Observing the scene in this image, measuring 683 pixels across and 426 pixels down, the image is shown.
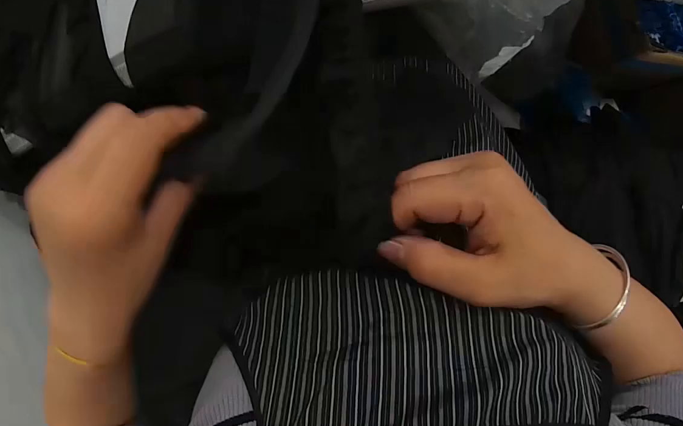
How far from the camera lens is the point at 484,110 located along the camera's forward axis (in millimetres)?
441

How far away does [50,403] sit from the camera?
21.1 cm

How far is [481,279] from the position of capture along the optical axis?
7.15 inches

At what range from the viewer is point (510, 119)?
30.27 inches

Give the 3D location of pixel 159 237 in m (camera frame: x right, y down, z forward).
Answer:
(-0.091, 0.011, 0.173)

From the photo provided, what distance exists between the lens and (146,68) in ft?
1.091

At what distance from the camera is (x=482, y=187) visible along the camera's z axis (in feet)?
0.578

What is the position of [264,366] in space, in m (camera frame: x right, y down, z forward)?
(-0.046, 0.093, 0.210)

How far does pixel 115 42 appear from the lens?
320mm

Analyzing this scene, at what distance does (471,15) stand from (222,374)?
1.259 ft

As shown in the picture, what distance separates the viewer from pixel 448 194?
181 millimetres

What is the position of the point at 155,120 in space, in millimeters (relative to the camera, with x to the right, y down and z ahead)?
(-82, -43, 150)

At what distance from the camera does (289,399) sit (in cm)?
18.6

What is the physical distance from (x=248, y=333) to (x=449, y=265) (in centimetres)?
13.9
